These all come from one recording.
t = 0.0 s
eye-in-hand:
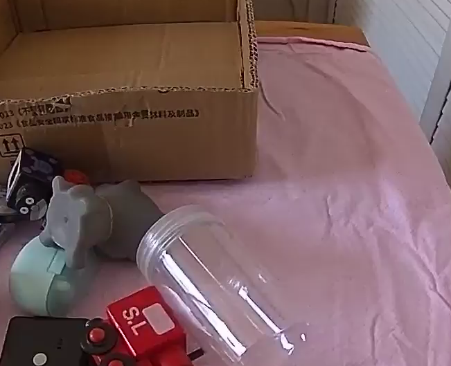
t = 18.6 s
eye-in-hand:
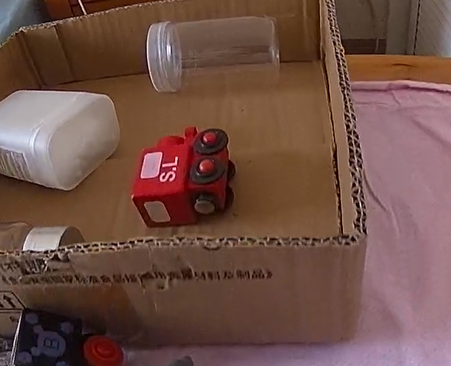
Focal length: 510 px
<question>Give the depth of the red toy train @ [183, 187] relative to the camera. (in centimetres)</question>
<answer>26.2</answer>
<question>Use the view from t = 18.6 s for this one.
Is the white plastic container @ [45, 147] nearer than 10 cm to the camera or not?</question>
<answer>no</answer>
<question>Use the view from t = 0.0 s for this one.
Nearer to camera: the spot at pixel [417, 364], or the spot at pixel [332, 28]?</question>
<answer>spot at pixel [417, 364]</answer>
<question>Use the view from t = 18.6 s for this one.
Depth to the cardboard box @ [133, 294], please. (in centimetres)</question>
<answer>21.0</answer>
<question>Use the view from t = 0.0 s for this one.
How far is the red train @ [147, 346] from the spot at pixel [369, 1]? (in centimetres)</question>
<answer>110.4</answer>
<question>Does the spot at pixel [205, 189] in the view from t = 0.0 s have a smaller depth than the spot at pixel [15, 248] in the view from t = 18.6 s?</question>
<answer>no</answer>
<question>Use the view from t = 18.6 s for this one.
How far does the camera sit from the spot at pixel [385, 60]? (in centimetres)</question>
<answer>41.7</answer>
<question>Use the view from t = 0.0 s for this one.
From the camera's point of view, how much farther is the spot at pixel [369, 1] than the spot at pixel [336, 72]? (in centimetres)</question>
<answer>66.0</answer>
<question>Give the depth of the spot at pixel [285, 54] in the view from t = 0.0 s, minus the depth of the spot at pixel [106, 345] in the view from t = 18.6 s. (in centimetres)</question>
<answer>27.8</answer>
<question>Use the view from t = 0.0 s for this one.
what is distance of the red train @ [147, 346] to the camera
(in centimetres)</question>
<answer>23.8</answer>
